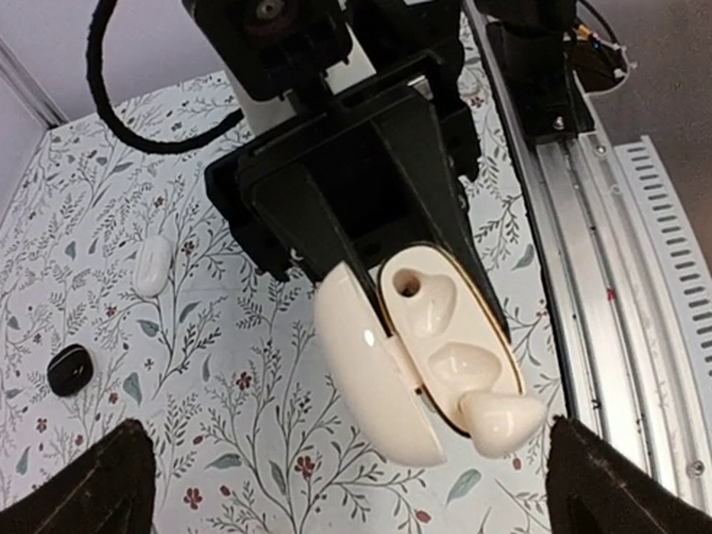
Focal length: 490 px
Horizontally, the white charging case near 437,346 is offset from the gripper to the right.
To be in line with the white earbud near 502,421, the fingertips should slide 0.032 metres to the right.
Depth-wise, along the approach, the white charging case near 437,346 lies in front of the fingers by 0.026 metres.
